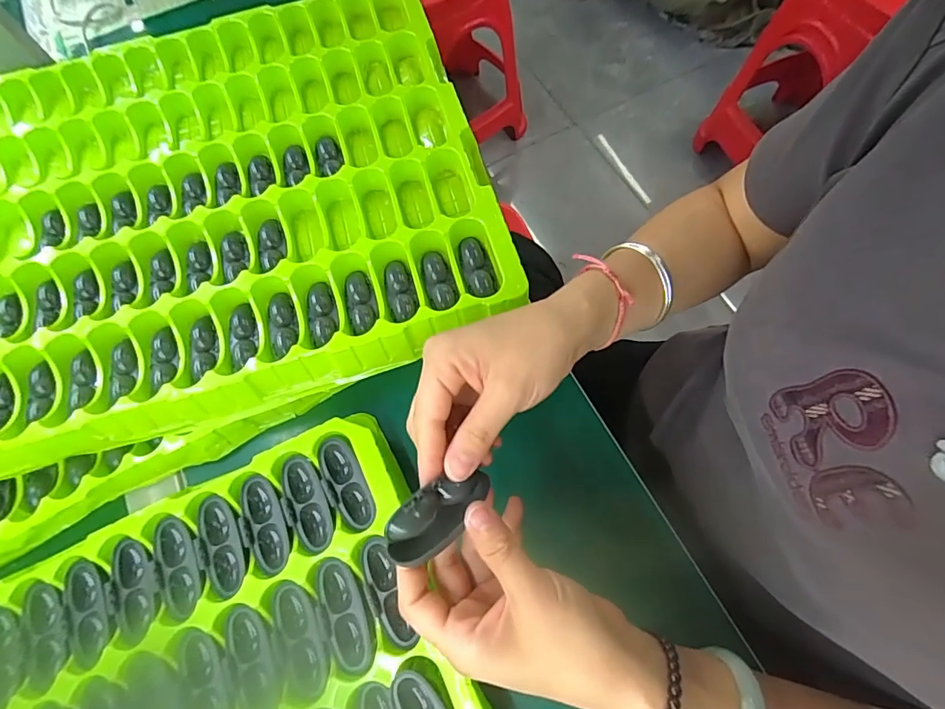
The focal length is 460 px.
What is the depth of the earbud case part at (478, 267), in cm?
35.9
